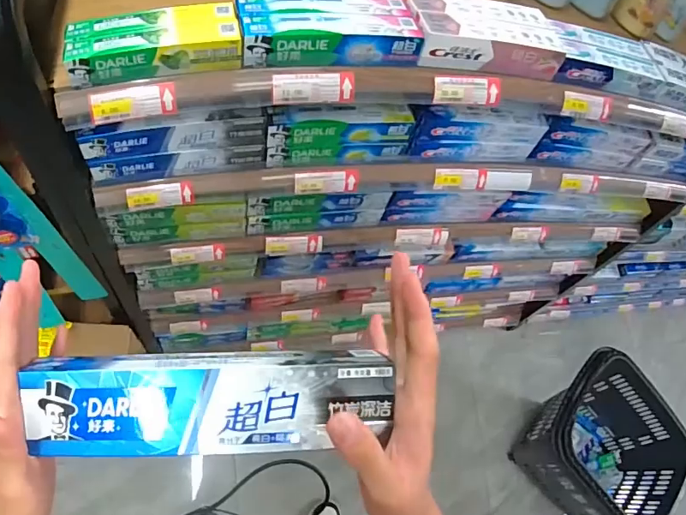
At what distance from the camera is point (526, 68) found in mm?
631

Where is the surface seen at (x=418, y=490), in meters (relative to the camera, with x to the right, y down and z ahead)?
(0.051, 0.139, 0.299)

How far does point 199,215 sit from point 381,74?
366mm

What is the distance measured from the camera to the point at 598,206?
1035 millimetres

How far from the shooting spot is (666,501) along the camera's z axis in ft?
3.855

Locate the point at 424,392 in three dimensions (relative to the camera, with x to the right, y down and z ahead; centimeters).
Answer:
(5.1, 8.0, 31.5)

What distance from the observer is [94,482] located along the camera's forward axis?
128.4 cm

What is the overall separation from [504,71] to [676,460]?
128.3 cm

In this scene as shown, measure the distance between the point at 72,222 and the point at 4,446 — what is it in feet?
1.886

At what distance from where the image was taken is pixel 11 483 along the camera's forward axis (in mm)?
239

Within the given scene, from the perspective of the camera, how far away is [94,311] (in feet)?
3.663

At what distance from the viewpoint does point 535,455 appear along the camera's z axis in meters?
1.386

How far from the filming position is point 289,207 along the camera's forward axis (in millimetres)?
844

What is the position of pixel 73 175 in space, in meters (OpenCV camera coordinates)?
(-0.349, -0.121, 0.634)

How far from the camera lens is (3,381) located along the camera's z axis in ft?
0.844

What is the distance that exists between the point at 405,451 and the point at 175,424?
0.462 feet
